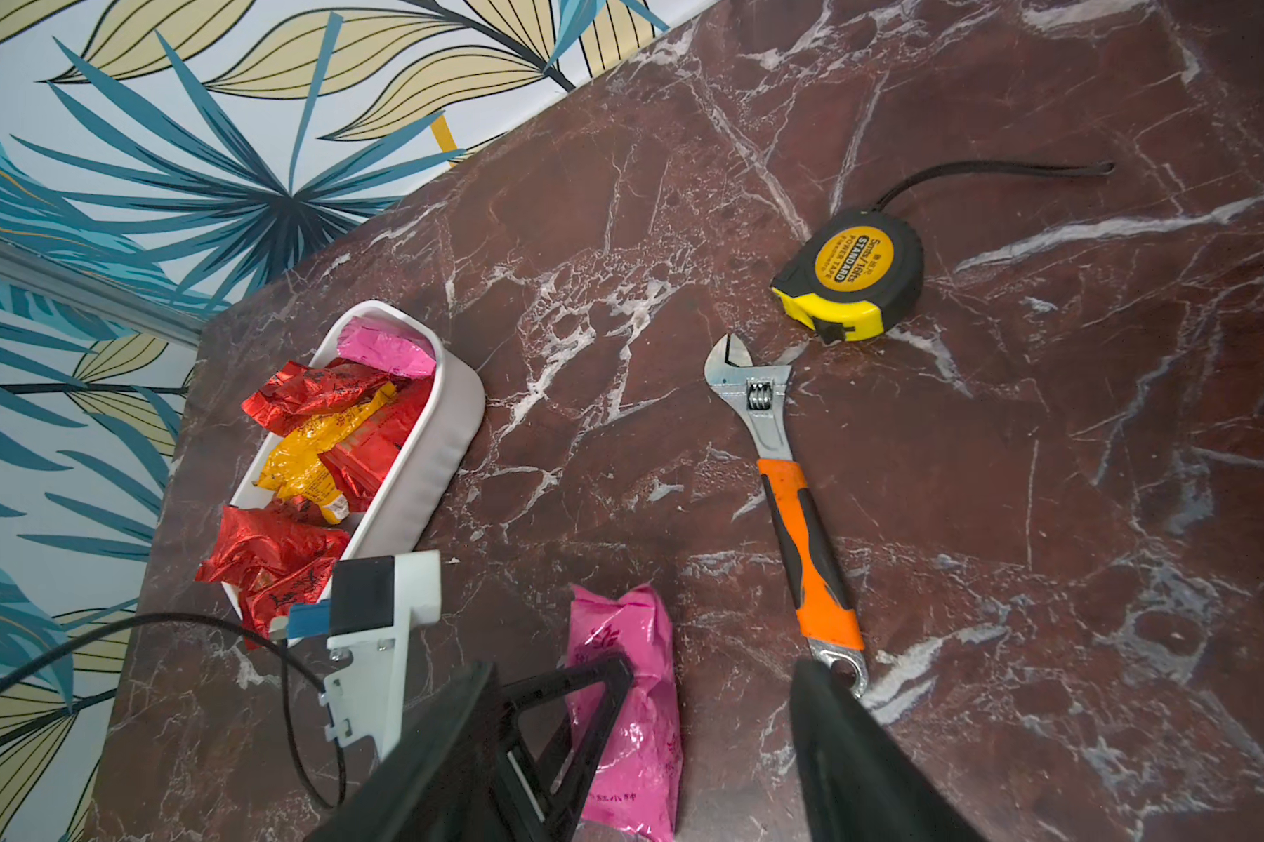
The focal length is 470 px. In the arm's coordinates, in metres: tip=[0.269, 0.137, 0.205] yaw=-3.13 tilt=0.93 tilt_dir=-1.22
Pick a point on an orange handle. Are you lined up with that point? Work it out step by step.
Orange handle: pixel (828, 618)
Spot straight below the gripper: (791, 649)
Offset right in the image ≈ 0.022 m
Offset up in the image ≈ 0.014 m
Image right, in the arm's axes = (cos(yaw), sin(yaw)) = (cos(-3.13), sin(-3.13)) = (-1.000, -0.012)
Image up, in the arm's axes = (-sin(yaw), cos(yaw)) = (0.012, -1.000)
Move = offset right × image right + offset up × image up = 0.022 × (-1.000, -0.012) + 0.014 × (0.012, -1.000) = (-0.022, -0.014) m
Target = tip + move = (0.269, 0.137) + (-0.022, -0.014) = (0.247, 0.123) m
Length of the move = √((-0.022)² + (-0.014)²) = 0.026 m
Lined up (within 0.02 m)? 0.026 ≥ 0.02, so no
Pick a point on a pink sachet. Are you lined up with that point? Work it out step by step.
Pink sachet: pixel (378, 346)
Spot straight below the gripper: (791, 649)
Offset right in the image ≈ -0.238 m
Offset up in the image ≈ 0.175 m
Image right, in the arm's axes = (cos(yaw), sin(yaw)) = (cos(-3.13), sin(-3.13)) = (-1.000, -0.012)
Image up, in the arm's axes = (-sin(yaw), cos(yaw)) = (0.012, -1.000)
Move = offset right × image right + offset up × image up = -0.238 × (-1.000, -0.012) + 0.175 × (0.012, -1.000) = (0.240, -0.172) m
Target = tip + move = (0.269, 0.137) + (0.240, -0.172) = (0.509, -0.035) m
Length of the move = √(0.240² + (-0.172)²) = 0.295 m
Lined up (within 0.02 m)? 0.295 ≥ 0.02, so no
